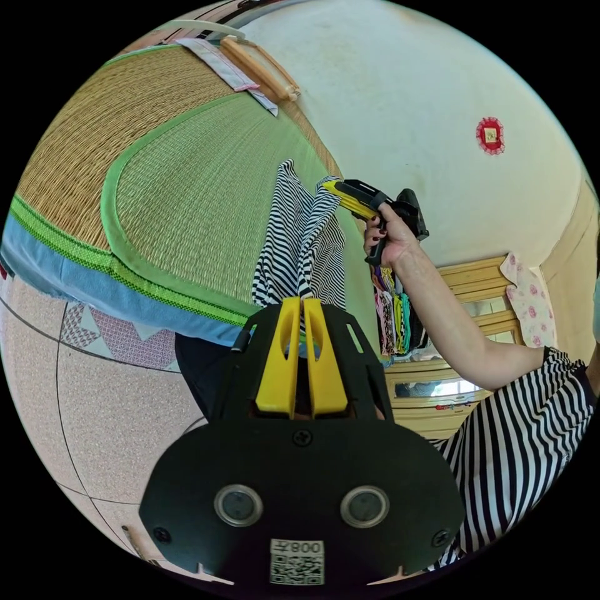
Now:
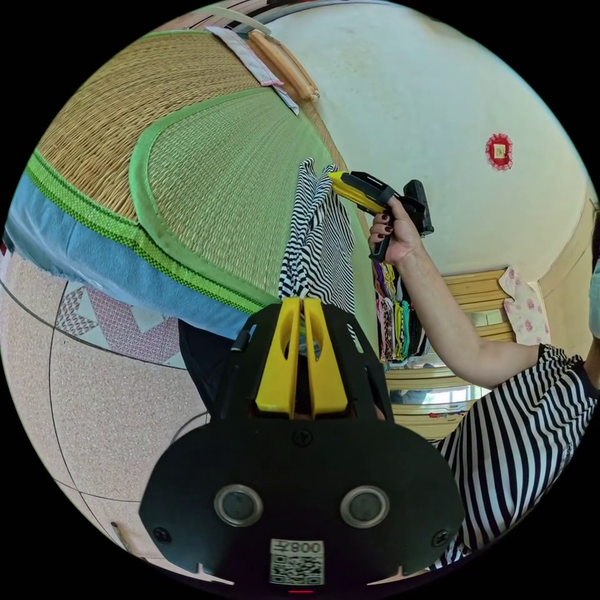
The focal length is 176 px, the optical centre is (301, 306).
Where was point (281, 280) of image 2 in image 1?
[254, 286]
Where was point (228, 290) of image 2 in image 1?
[197, 300]
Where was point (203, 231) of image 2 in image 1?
[170, 249]
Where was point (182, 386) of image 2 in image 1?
[185, 390]
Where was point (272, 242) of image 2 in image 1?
[243, 249]
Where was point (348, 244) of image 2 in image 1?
[336, 241]
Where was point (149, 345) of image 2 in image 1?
[150, 352]
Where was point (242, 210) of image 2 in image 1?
[210, 223]
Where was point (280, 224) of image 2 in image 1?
[254, 230]
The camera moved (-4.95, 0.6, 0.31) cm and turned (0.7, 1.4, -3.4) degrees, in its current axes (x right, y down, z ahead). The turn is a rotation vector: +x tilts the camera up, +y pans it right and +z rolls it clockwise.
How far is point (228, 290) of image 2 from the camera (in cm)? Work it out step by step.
Same point in image 1: (197, 300)
Lens distortion: too large to triangulate
Estimated depth ~ 18.8 cm
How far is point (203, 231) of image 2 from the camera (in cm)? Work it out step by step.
Same point in image 1: (170, 249)
Lens distortion: too large to triangulate
Estimated depth ~ 16.0 cm
